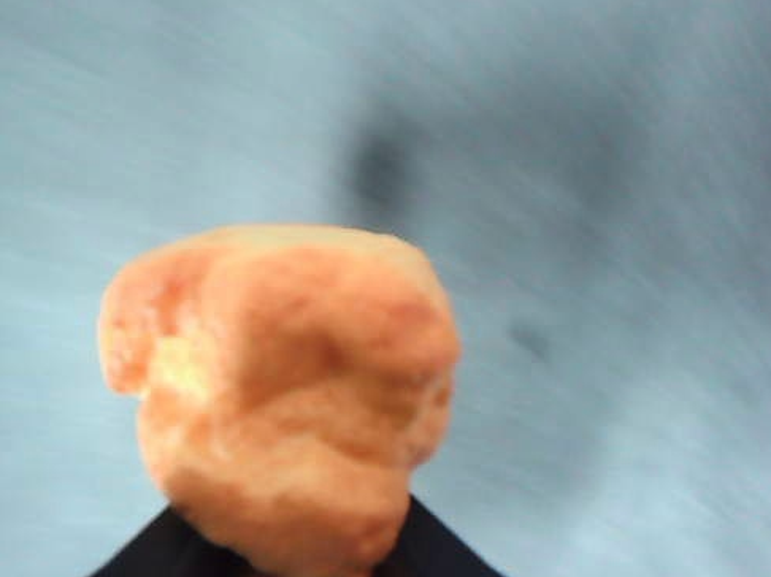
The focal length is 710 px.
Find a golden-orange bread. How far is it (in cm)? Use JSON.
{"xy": [289, 352], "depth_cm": 8.1}
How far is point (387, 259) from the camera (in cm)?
8.6
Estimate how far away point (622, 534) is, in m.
0.16
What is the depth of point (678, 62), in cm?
13.9
